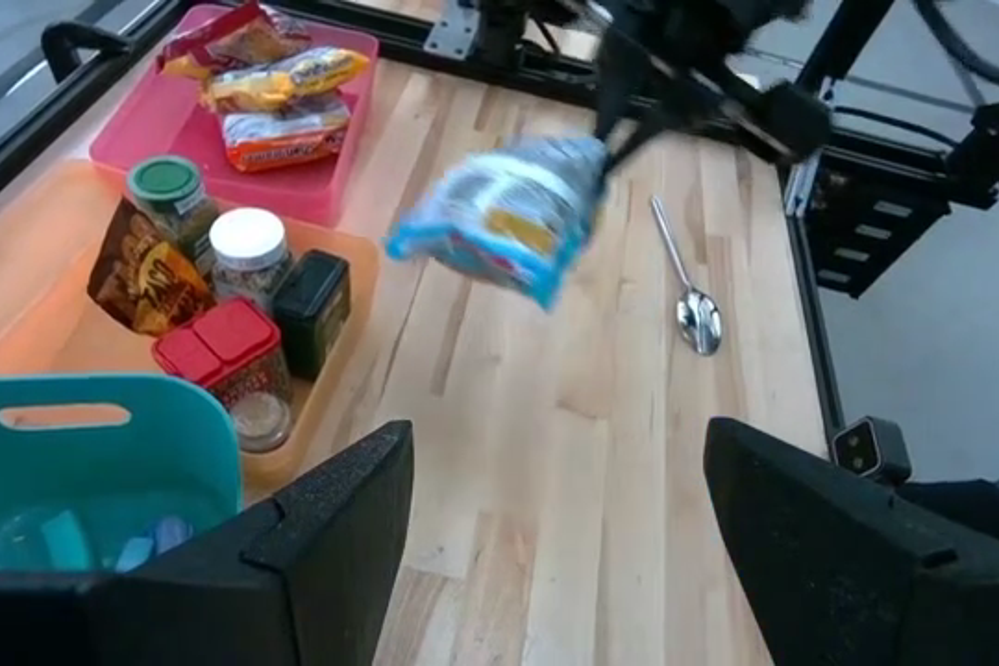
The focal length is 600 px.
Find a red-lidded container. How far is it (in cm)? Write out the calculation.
Pixel: (221, 350)
Edge pixels: (209, 312), (230, 407)
Size in pixels = sqrt((230 - 209)^2 + (407 - 312)^2) = 97 px
Physical size ≈ 6.1 cm
Depth = focal length * physical size / size in pixels = 600 * 6.1 / 97 = 37.7 cm
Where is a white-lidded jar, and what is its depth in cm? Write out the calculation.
Pixel: (250, 246)
Edge pixels: (247, 207), (255, 303)
Size in pixels = sqrt((255 - 247)^2 + (303 - 207)^2) = 96 px
Physical size ≈ 6.3 cm
Depth = focal length * physical size / size in pixels = 600 * 6.3 / 96 = 39.4 cm
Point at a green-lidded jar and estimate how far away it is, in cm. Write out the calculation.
Pixel: (167, 191)
Edge pixels: (161, 230), (205, 190)
Size in pixels = sqrt((205 - 161)^2 + (230 - 190)^2) = 59 px
Physical size ≈ 3.9 cm
Depth = focal length * physical size / size in pixels = 600 * 3.9 / 59 = 39.7 cm
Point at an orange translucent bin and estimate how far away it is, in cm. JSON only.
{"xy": [61, 335], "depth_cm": 43.4}
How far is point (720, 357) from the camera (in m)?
0.531
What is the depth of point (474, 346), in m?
0.494
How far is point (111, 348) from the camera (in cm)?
43.6
